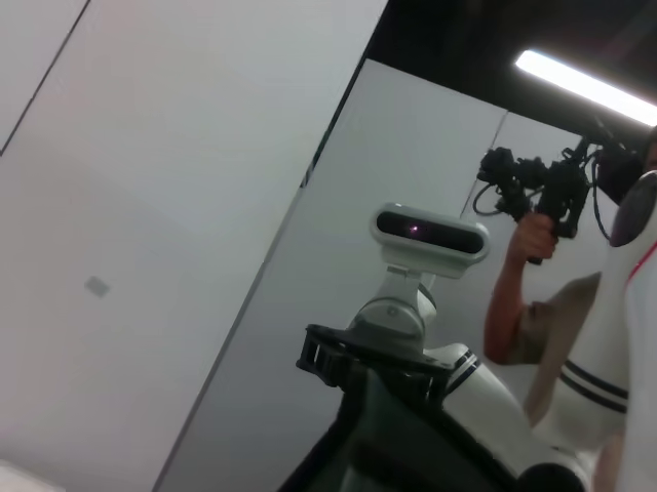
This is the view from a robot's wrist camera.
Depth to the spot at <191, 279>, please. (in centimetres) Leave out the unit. 87.5
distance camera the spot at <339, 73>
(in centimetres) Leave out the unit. 93.7
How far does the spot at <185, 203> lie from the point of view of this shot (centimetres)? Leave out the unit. 89.2
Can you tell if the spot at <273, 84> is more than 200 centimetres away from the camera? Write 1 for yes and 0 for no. 0
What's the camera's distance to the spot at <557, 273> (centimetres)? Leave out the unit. 133.1
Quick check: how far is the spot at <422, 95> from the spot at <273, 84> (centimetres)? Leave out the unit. 69.4
